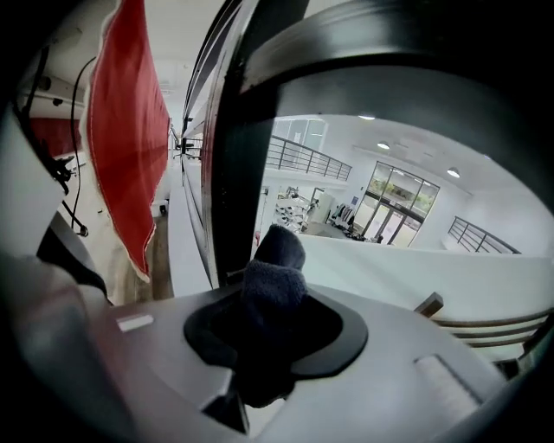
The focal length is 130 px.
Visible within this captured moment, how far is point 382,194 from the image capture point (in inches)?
225.72

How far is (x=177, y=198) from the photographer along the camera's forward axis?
3.047 feet

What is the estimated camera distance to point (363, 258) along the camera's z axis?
133.7 centimetres

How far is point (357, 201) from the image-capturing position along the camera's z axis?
6.60 metres

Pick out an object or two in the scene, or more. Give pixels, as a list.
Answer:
- dark cloth (270, 278)

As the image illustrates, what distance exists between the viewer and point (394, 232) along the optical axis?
5527 mm

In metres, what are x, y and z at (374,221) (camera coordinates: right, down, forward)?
(5.158, 0.156, 6.264)

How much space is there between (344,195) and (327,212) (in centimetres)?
147.9

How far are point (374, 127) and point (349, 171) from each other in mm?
2701

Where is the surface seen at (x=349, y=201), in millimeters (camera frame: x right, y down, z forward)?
(3950, -1025, 6932)

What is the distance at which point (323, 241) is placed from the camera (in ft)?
5.77

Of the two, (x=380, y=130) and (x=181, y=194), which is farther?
(x=380, y=130)

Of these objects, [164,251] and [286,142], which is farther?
[286,142]

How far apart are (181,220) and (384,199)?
25.905ft

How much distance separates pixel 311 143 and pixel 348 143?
2.22 meters

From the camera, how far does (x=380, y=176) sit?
221.17 inches

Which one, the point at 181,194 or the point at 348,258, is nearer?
the point at 181,194

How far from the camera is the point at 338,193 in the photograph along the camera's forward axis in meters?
7.25
